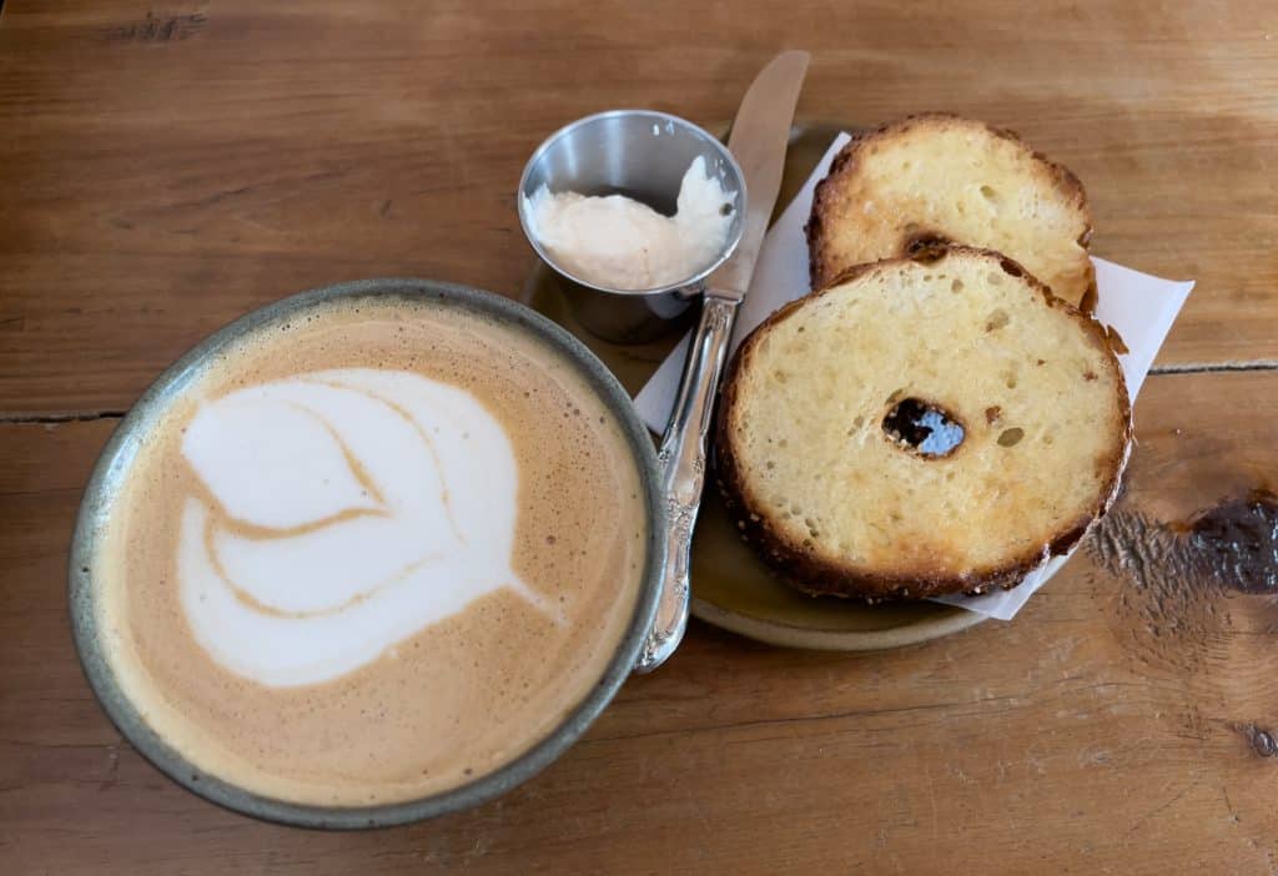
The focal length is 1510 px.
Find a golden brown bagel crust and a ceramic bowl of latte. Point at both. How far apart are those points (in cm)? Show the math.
Golden brown bagel crust: at (889, 577), depth ~ 37.2 cm
Ceramic bowl of latte: at (366, 555), depth ~ 32.4 cm
Offset across the image ~ 12.1 cm
Depth offset = 37.2 - 32.4 = 4.8 cm
Distance = sqrt(offset across the image**2 + depth offset**2) = sqrt(12.1**2 + 4.8**2) = 13.0 cm
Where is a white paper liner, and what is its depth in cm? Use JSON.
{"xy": [789, 283], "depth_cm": 42.6}
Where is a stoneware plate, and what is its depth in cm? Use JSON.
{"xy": [717, 540], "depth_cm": 38.9}
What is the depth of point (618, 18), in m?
0.485
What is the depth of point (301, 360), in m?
0.340
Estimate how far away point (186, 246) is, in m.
0.441
